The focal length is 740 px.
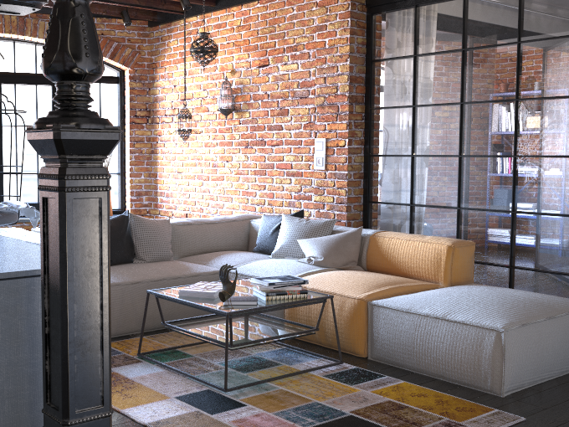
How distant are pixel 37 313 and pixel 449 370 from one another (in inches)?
95.6

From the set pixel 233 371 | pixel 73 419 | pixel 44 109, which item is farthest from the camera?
pixel 44 109

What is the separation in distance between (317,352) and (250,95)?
10.0ft

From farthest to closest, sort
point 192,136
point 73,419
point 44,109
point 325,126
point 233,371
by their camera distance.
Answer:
point 44,109 → point 192,136 → point 325,126 → point 233,371 → point 73,419

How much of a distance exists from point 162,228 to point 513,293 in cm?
258

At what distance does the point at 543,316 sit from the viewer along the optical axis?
401 centimetres

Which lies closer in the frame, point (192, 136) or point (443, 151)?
point (443, 151)

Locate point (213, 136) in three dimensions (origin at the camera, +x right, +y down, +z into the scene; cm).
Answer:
(-70, -76, 726)

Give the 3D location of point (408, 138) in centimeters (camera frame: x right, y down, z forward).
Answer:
(95, -57, 576)

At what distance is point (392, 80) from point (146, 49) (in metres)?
3.28

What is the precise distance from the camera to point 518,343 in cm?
382

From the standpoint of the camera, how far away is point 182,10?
24.4 feet

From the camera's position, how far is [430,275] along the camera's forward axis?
4.95 m

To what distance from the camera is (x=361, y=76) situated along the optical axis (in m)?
6.01

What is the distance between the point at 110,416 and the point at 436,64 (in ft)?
13.7

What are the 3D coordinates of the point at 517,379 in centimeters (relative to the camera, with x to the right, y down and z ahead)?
(117, 84, 384)

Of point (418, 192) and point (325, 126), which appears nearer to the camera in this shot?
point (418, 192)

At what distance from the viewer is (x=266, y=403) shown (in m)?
3.54

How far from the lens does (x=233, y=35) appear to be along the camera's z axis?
695cm

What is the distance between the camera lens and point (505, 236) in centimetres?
519

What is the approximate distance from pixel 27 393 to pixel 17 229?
3075mm

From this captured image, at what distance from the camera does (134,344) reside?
4580mm
